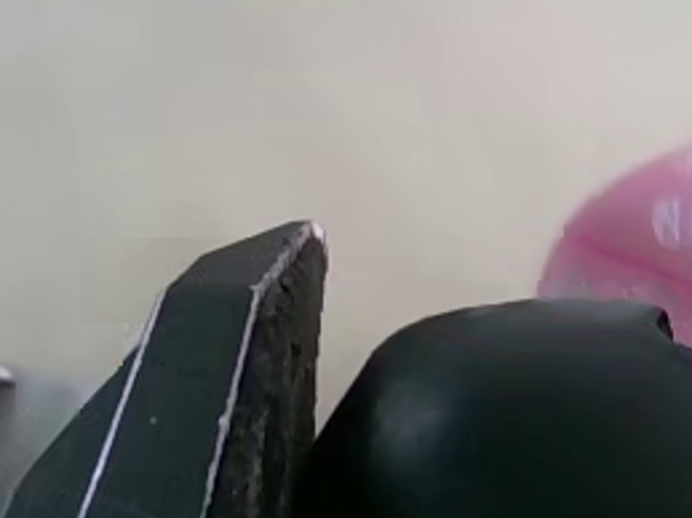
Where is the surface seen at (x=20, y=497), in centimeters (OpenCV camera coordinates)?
(-2.0, 1.4, 6.5)

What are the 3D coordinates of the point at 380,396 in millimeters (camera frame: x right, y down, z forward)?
(3, 10, 79)

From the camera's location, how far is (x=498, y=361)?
0.254 ft

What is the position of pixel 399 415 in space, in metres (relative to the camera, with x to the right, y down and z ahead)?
(0.004, 0.011, 0.076)

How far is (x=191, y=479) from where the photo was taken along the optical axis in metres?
0.062

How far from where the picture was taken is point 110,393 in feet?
0.228

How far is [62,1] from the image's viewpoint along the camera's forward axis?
0.766m

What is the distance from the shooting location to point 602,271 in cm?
34.1

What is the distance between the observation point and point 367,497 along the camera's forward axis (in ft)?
0.241

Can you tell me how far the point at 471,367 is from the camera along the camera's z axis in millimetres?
77

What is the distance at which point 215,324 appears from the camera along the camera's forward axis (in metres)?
0.073

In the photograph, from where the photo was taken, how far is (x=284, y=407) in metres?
0.078
